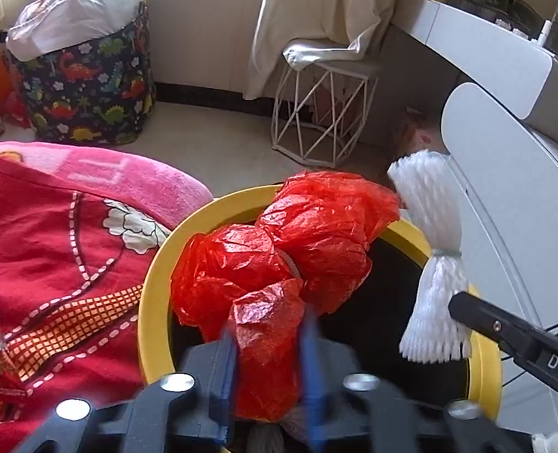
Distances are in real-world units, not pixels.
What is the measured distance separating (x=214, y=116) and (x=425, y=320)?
136.1 cm

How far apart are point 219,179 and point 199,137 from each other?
0.844ft

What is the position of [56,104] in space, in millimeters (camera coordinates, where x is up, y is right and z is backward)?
(421, -743, -922)

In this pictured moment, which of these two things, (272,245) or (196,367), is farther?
(272,245)

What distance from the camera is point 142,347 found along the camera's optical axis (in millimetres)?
163

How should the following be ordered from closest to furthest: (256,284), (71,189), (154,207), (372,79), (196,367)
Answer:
(196,367)
(256,284)
(71,189)
(154,207)
(372,79)

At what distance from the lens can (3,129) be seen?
1076 mm

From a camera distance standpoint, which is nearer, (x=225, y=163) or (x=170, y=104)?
(x=225, y=163)

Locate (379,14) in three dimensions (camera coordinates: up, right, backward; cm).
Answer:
(73.7, 35.3, -98.3)

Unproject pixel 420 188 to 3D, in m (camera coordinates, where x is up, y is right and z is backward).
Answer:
(0.025, 0.091, -0.206)

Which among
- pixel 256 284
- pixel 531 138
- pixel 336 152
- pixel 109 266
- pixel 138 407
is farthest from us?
pixel 336 152

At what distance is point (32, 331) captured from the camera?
17.2 centimetres

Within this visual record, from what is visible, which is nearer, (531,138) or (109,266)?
(109,266)

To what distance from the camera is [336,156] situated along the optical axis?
131.8cm

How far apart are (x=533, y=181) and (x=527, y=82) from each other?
179 millimetres

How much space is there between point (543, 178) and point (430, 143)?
2.015 feet

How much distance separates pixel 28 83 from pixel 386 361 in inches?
49.69

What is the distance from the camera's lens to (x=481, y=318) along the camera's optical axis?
16.2cm

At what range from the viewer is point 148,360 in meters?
0.159

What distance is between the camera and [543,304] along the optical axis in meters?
0.373

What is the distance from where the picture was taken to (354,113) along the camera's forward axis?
122.1 centimetres

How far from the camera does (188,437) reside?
0.197ft

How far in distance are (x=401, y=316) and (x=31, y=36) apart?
113.9 cm
